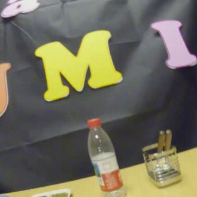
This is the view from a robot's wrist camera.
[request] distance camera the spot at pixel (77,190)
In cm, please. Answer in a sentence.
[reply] From the lens, the spot at pixel (77,190) is about 58.2 cm away.
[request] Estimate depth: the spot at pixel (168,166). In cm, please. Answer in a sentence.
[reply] From where the picture was taken, the spot at pixel (168,166) is about 43.3 cm away.
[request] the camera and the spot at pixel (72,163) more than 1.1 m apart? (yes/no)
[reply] no
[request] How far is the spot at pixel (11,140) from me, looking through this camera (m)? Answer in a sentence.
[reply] The spot at pixel (11,140) is at a depth of 0.837 m.
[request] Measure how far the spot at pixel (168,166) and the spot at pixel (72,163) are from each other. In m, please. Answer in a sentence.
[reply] Measured in 3D, the distance from the spot at pixel (168,166) to the spot at pixel (72,163) is 0.507 m.
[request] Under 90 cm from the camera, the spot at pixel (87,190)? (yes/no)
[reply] yes
